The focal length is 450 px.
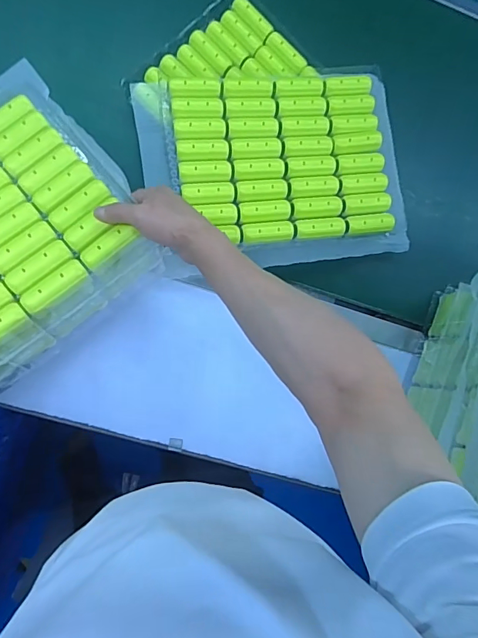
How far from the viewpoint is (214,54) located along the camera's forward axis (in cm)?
71.2

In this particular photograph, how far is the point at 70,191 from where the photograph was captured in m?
0.521

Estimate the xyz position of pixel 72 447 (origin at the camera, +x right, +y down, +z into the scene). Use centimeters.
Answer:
(-49.8, 38.6, 133.6)

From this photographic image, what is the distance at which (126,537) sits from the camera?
36.7 cm

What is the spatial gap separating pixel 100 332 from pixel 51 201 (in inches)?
8.46

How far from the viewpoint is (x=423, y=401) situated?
66.9 cm

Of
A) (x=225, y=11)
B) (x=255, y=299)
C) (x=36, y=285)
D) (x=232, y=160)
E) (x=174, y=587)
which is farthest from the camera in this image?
(x=225, y=11)

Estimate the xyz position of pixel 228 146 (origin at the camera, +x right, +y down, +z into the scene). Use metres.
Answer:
(-0.016, -0.254, 0.659)

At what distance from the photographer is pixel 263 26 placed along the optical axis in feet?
2.410

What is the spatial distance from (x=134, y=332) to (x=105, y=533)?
0.333 meters

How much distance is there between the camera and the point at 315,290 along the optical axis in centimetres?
74.8

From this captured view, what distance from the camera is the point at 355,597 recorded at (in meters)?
0.237

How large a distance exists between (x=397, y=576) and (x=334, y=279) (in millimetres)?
648

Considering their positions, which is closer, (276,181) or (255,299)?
(255,299)

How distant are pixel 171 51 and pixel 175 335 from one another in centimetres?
44.9

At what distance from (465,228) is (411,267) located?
0.110 meters

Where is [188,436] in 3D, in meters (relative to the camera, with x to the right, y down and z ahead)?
(-0.078, 0.183, 0.697)

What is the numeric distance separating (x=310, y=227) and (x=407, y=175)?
0.905ft

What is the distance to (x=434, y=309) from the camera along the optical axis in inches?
29.57

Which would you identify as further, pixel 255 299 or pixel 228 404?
pixel 228 404

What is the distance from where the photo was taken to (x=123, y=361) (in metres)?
0.680

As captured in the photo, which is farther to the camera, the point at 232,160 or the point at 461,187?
the point at 461,187

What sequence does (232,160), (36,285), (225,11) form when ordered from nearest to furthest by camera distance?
(36,285)
(232,160)
(225,11)
